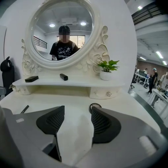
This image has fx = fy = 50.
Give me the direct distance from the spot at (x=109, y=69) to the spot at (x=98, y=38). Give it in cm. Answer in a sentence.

Taking depth into account, the spot at (x=109, y=69) and the spot at (x=98, y=38) are 18.9 cm apart.

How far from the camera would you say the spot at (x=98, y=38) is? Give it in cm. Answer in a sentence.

The camera sees the spot at (x=98, y=38) at a depth of 21.7 cm.

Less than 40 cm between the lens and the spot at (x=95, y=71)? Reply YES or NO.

YES.

